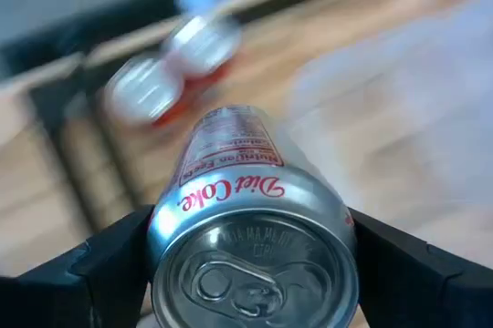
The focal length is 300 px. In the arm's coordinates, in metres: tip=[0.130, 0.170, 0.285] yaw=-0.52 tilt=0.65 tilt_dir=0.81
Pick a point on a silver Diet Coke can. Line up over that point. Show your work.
Silver Diet Coke can: pixel (240, 229)
Where the gripper would land: (247, 218)
Offset right in the image ≈ -0.011 m
Offset up in the image ≈ -0.006 m
Image right, in the arm's axes = (cos(yaw), sin(yaw)) = (cos(-0.52), sin(-0.52)) = (0.868, -0.497)
Image up, in the arm's axes = (-sin(yaw), cos(yaw)) = (0.497, 0.868)
Move = offset right · image right + offset up · image up = -0.011 · (0.868, -0.497) + (-0.006) · (0.497, 0.868) = (-0.013, 0.000) m
New position = tip + move = (0.130, 0.170) + (-0.013, 0.000) = (0.117, 0.170) m
Distance to move = √((-0.013)² + 0.000²) = 0.013 m
Lined up before moving (within 0.02 m)? 0.013 < 0.02, so yes
